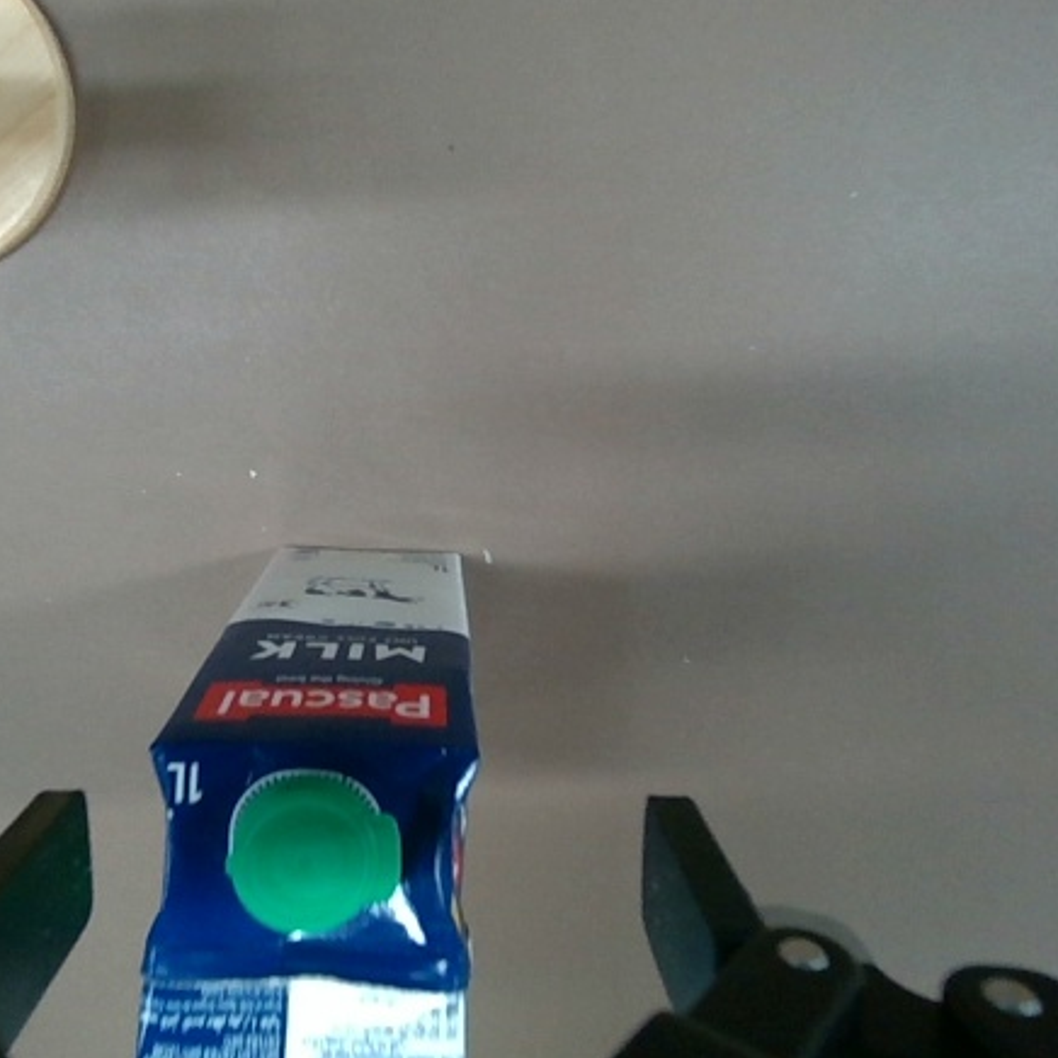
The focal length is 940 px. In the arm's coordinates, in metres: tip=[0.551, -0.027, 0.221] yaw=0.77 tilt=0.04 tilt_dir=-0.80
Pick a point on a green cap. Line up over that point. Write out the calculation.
Green cap: at (311, 843)
Spot straight below the gripper: (377, 761)
Offset right in the image ≈ -0.013 m
Offset up in the image ≈ -0.012 m
Image right, in the arm's axes = (cos(yaw), sin(yaw)) = (cos(0.77), sin(0.77)) = (0.718, 0.696)
Image up, in the arm's axes = (-sin(yaw), cos(yaw)) = (-0.696, 0.718)
Move = offset right * image right + offset up * image up = -0.013 * (0.718, 0.696) + (-0.012) * (-0.696, 0.718) = (-0.001, -0.018) m
Target = tip + move = (0.551, -0.027) + (-0.001, -0.018) = (0.550, -0.045) m
Length of the move = sqrt((-0.001)^2 + (-0.018)^2) = 0.018 m
Already lined up (within 0.02 m)? 0.018 < 0.02, so yes
